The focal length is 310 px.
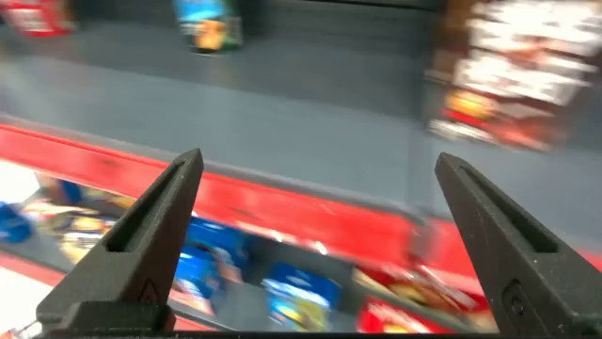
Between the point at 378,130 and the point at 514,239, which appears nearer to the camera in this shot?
the point at 514,239

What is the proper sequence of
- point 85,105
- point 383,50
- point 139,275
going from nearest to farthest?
1. point 139,275
2. point 85,105
3. point 383,50

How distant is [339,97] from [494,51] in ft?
0.520

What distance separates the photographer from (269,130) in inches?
12.40

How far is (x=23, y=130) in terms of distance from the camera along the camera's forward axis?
31.6 cm

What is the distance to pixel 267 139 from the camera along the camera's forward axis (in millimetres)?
303

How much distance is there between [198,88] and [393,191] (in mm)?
253

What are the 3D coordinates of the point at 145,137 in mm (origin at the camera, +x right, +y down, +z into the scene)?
(-150, -29, 297)

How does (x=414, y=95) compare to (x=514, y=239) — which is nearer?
(x=514, y=239)

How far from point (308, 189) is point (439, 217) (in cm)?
10.8

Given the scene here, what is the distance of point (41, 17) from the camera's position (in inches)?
18.02

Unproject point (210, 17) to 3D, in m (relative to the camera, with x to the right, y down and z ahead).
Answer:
(-0.117, -0.193, 0.396)

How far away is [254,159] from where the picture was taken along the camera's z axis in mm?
282

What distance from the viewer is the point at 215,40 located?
41.7cm

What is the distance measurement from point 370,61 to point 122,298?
43.1 centimetres

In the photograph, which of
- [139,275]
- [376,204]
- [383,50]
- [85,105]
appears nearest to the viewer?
[139,275]

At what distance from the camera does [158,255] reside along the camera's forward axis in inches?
3.28

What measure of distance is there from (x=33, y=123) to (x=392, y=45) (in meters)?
0.453

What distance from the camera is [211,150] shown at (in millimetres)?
288

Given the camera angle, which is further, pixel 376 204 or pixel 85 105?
pixel 85 105

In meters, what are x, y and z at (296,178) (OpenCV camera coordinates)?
(-0.004, 0.009, 0.267)

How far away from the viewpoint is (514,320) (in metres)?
0.080
